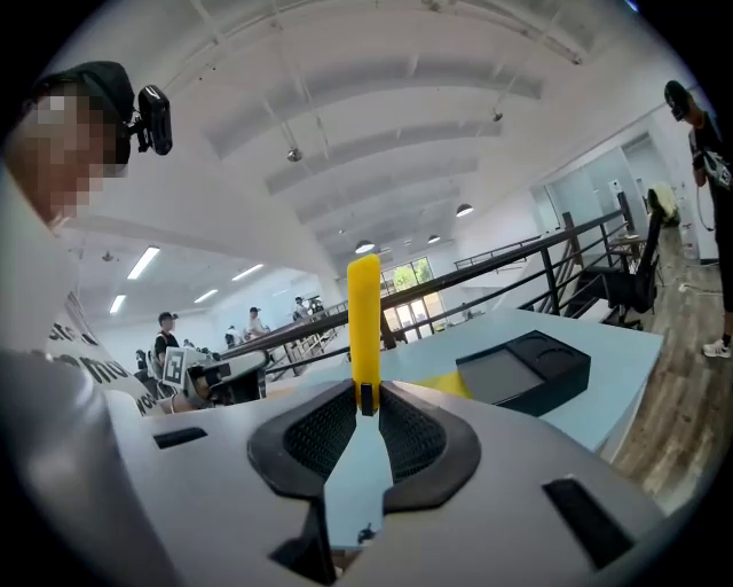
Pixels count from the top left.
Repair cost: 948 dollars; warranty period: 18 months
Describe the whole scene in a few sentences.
A gripper is in the foreground with a yellow object upright between its jaws, and a light blue table with a black tray-like box on it lies beyond. The room is large and white with a high ceiling, dark railings and hanging lights. Several people are around, including one close by on the left wearing a black cap.
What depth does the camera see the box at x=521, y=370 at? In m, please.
0.31 m
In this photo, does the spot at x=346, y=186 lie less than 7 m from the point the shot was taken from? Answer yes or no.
yes
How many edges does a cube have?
A cube has 12 edges.
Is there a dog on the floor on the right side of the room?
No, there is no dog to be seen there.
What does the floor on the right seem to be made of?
Wood or wood-look planks
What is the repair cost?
The repair cost is 948 dollars.
